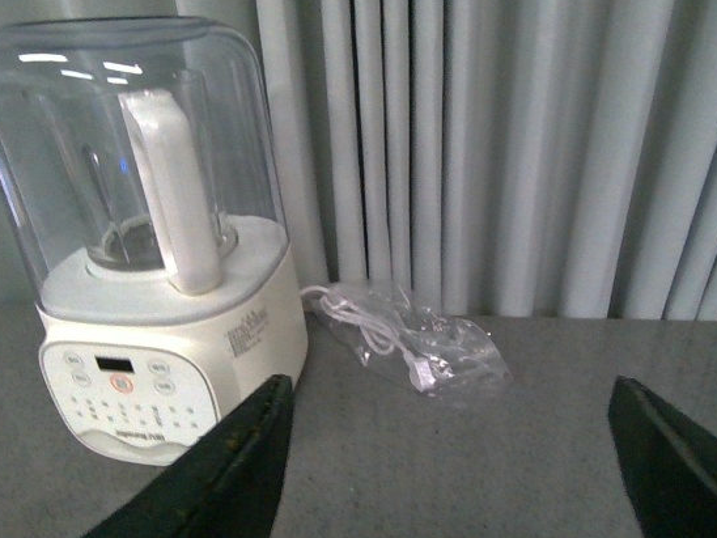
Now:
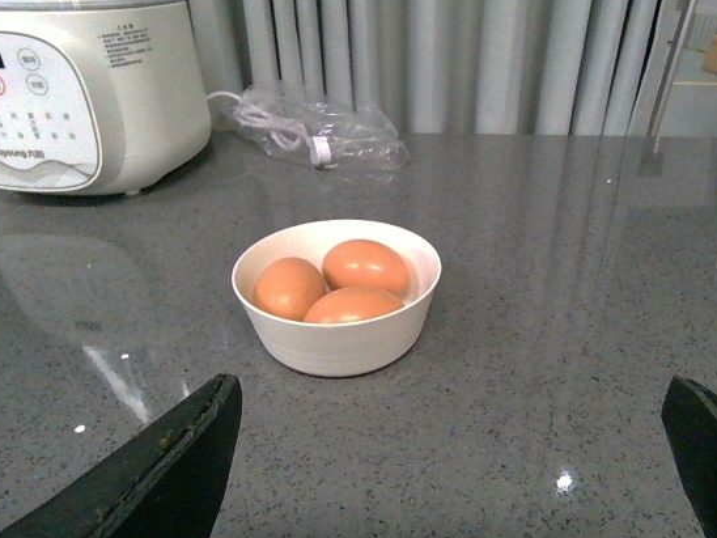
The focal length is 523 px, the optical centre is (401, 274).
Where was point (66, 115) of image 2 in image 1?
[190, 410]
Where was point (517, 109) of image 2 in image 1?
[609, 291]
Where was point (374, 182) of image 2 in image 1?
[483, 420]
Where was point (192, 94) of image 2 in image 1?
[296, 330]
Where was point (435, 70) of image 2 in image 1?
[527, 258]
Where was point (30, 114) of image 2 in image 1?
[155, 407]
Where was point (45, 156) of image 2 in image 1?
[165, 439]
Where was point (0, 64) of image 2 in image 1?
[130, 369]
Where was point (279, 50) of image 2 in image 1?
[368, 243]
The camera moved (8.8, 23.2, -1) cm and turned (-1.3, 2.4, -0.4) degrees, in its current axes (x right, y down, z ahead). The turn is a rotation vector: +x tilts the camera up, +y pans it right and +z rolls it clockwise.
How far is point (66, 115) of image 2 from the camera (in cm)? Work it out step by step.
Same point in image 1: (190, 410)
Lens distortion: small
With the camera's turn undone = (190, 410) rotated by (1.3, -2.4, 0.4) degrees = (164, 398)
Disparity in y = 398 - 115 = 283 px
Pixels from centre = 398 - 274 = 124 px
Depth = (focal length * move down - pixels from centre * move ahead) / disparity = (523 * 23.2 - 124 * (-1)) / 283 = (12133.6 - (-124)) / 283 = 12257.6 / 283 = 43.3 cm
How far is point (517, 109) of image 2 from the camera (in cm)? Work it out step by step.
Same point in image 1: (609, 291)
Lens distortion: small
With the camera's turn undone = (609, 291) rotated by (1.3, -2.4, 0.4) degrees = (584, 280)
Disparity in y = 280 - 109 = 171 px
Pixels from centre = 280 - 274 = 6 px
Depth = (focal length * move down - pixels from centre * move ahead) / disparity = (523 * 23.2 - 6 * (-1)) / 171 = (12133.6 - (-6)) / 171 = 12139.6 / 171 = 71.0 cm
